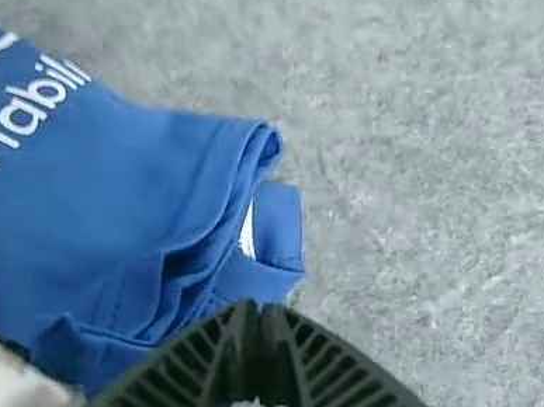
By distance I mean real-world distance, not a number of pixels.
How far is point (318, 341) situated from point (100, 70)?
213 mm

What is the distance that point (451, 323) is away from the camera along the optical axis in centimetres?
23.0

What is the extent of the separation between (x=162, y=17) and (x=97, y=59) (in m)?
0.035

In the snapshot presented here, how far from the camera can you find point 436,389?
0.728ft

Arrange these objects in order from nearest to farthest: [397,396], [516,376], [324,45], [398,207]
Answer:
1. [397,396]
2. [516,376]
3. [398,207]
4. [324,45]

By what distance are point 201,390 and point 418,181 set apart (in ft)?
0.554

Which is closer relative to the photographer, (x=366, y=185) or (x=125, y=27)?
(x=366, y=185)

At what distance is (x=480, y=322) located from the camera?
0.751 feet

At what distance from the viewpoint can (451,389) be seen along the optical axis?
0.221 metres

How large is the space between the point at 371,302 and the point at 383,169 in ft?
0.183

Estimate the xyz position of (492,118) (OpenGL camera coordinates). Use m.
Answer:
(0.092, 0.036, -0.261)

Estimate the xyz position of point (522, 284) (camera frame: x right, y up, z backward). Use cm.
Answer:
(9.3, -3.0, -23.3)

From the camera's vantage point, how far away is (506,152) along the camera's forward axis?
254mm

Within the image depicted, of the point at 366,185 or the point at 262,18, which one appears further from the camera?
the point at 262,18

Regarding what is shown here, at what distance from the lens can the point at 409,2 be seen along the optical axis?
289 mm

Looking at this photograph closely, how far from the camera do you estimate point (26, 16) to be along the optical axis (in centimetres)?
30.8

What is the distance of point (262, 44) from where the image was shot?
0.943ft

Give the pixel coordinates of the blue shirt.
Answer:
[89,205]
